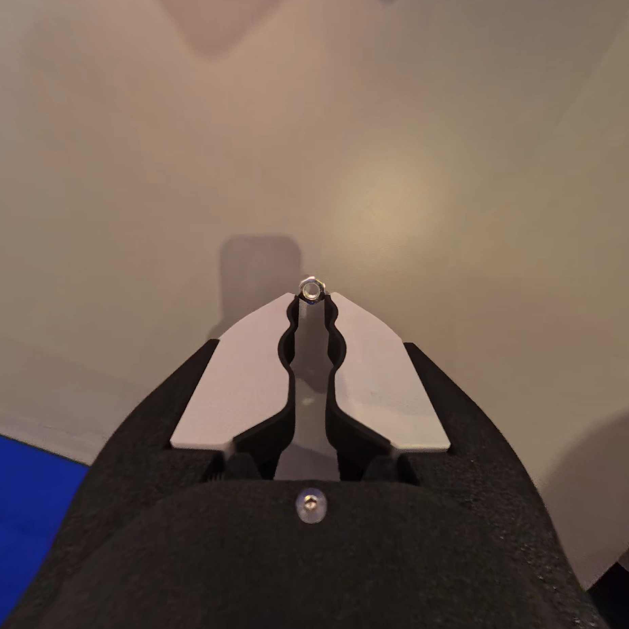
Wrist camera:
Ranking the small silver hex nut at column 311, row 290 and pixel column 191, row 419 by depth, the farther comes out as the small silver hex nut at column 311, row 290.
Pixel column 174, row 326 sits 17.6 centimeters from the camera.
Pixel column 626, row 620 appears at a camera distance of 31.6 centimeters.
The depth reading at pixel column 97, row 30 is 13.7 centimeters.
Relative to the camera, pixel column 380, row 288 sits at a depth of 16.5 centimeters.
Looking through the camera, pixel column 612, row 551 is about 20.8 centimeters away.
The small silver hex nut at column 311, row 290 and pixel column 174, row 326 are 9.6 centimeters apart.
